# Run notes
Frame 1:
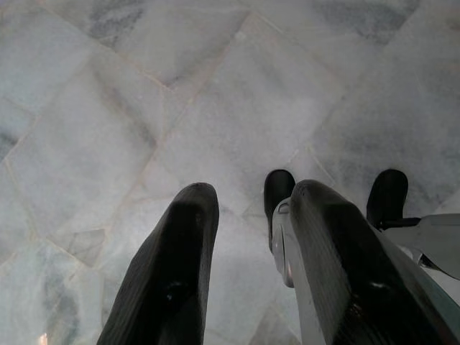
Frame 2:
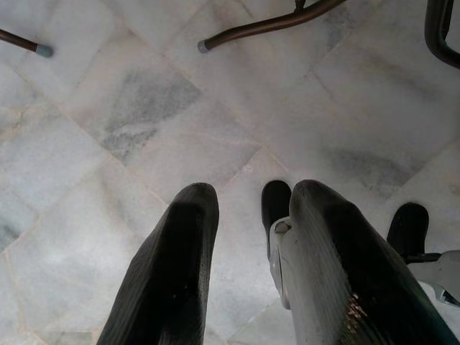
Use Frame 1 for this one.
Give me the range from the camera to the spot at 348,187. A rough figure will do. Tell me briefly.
Somewhere near 66 centimeters.
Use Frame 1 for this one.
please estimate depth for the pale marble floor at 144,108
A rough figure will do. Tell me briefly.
Around 68 centimeters.
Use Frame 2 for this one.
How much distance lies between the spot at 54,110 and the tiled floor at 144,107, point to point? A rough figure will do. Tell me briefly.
It comes to 23 centimeters.
